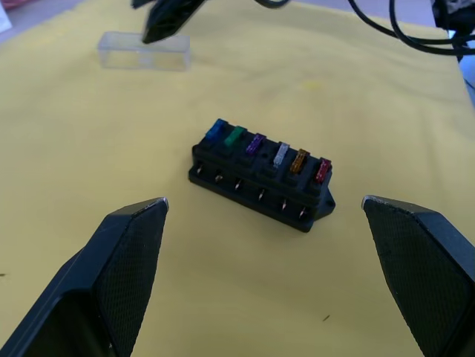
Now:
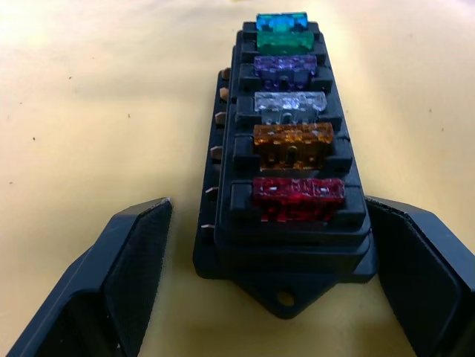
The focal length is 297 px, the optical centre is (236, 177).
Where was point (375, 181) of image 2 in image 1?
[349, 229]
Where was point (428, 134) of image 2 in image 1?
hidden
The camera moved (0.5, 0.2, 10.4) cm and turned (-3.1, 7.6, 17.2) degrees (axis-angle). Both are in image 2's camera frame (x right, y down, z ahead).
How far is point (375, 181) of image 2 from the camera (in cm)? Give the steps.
In image 1: (349, 229)
Lens distortion: small
With the camera's turn undone = (349, 229) rotated by (3.1, -7.6, -17.2) degrees = (313, 183)
Shift in x = 313 - 375 = -62 px
Pixels from centre = 313 - 236 = 77 px
Depth = (focal length * move right - pixels from centre * move ahead) / shift = (297 * 0.5 - 77 * 10.4) / (-62) = (148.5 - 800.8) / (-62) = -652.3 / (-62) = 10.5 cm
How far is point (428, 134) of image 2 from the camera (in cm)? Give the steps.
In image 1: hidden, so can't triangulate
Estimated depth: about 11.9 cm
